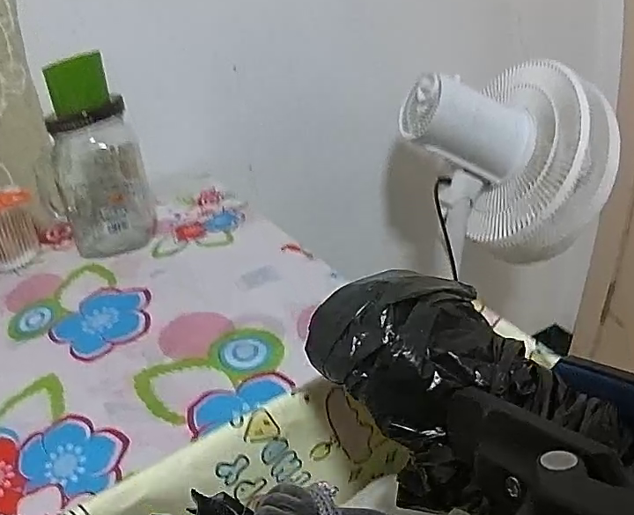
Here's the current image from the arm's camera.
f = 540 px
1. How far into the scene is the surface at (162, 66), counting from the camera? Reply in plain English.
Seen from the camera, the surface at (162, 66) lies at a depth of 23 inches.
2. 2.2 inches: is the surface at (396, 388) farther than that from the camera? (yes/no)
Yes
3. Judging from the image, how far is the surface at (162, 66) from the surface at (384, 404)? Reply in plain English.
As the crow flies, the surface at (162, 66) to the surface at (384, 404) is 22 inches.
4. From the camera, how far is the surface at (27, 455)? Reply in plain English.
In camera coordinates, the surface at (27, 455) has a depth of 11 inches.
5. I want to know how far the surface at (27, 455) is from the surface at (367, 240). Reply in plain English.
The distance separating the surface at (27, 455) and the surface at (367, 240) is roughly 25 inches.
6. which one is more distant the surface at (367, 240) or the surface at (384, 404)
Reply in plain English.
In this photo, of the surface at (367, 240) and the surface at (384, 404), the more distant one is the surface at (367, 240).
7. Depth to the surface at (11, 237), please. Reply in plain English.
From the look of it, the surface at (11, 237) is 19 inches from the camera.
